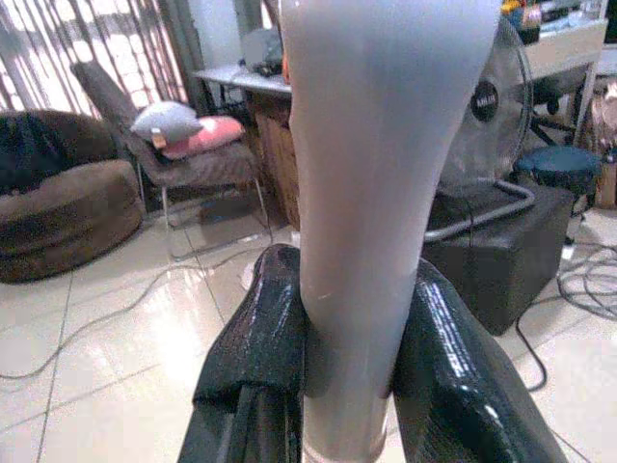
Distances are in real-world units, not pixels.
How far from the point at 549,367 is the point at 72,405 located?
46.59 inches

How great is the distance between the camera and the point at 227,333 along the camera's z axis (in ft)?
0.233

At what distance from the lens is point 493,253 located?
89.1cm

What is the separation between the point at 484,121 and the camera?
2.870 ft

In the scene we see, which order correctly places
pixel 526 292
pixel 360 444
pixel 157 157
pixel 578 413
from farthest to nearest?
1. pixel 157 157
2. pixel 526 292
3. pixel 578 413
4. pixel 360 444

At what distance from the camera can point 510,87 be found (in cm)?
89.9

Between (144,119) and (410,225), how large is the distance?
4.767 feet

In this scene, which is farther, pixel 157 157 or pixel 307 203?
pixel 157 157

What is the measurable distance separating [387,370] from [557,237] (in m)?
1.179

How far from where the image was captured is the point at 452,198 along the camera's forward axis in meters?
1.051

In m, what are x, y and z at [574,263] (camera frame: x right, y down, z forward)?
(0.800, 0.092, 1.184)

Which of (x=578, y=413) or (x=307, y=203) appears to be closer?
(x=307, y=203)

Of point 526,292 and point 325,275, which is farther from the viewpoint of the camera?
point 526,292

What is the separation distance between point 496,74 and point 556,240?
48.6 cm

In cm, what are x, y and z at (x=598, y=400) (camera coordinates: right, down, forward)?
(60.9, 35.4, 82.8)

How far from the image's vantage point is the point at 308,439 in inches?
3.49

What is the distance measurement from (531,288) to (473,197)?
282mm

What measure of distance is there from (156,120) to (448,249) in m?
1.041

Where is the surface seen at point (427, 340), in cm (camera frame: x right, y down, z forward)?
(1.9, 1.8, 6.4)

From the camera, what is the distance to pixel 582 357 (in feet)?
2.992

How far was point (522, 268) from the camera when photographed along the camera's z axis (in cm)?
93.2

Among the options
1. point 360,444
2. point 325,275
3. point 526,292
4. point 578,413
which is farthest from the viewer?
point 526,292

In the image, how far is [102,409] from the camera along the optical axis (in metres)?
0.996
